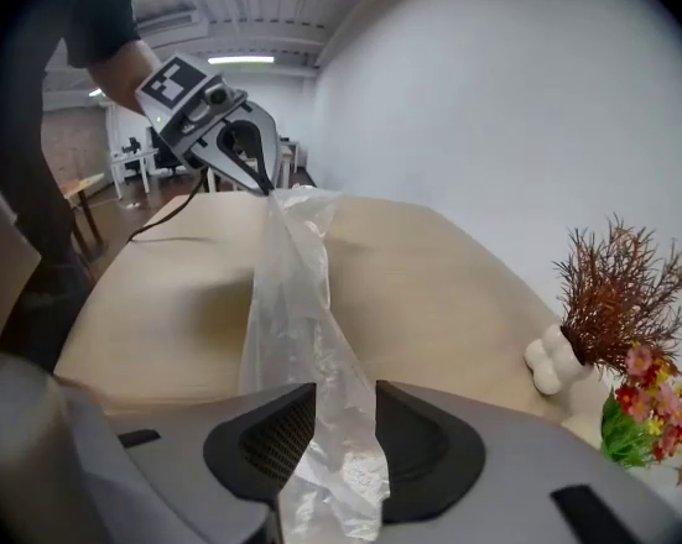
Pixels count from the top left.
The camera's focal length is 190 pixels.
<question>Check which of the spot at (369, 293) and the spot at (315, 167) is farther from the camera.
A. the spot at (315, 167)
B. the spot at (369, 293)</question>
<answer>A</answer>
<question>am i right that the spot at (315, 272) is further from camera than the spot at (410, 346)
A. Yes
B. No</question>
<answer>A</answer>
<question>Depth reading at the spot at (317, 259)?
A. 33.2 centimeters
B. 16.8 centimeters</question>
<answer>A</answer>
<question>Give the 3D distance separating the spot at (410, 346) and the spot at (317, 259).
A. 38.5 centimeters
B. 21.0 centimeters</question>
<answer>B</answer>
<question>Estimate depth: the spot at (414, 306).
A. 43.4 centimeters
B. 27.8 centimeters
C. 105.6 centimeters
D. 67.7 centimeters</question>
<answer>B</answer>
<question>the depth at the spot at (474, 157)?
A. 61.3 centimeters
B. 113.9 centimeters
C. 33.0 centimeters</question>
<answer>A</answer>
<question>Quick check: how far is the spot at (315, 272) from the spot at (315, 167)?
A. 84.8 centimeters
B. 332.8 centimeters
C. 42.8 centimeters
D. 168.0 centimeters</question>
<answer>B</answer>
